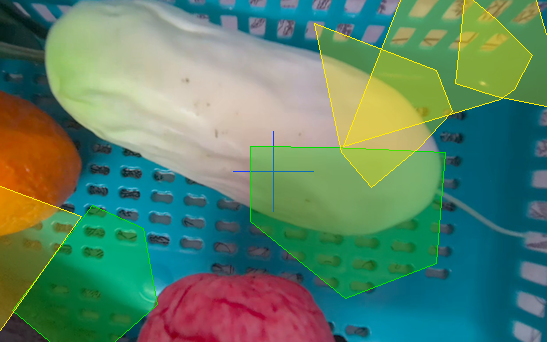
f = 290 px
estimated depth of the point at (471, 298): 0.134 m
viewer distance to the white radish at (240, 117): 0.084 m
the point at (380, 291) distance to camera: 0.133 m
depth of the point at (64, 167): 0.099 m
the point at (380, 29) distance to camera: 0.114 m
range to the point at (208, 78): 0.083 m
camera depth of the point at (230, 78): 0.084 m
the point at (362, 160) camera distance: 0.089 m
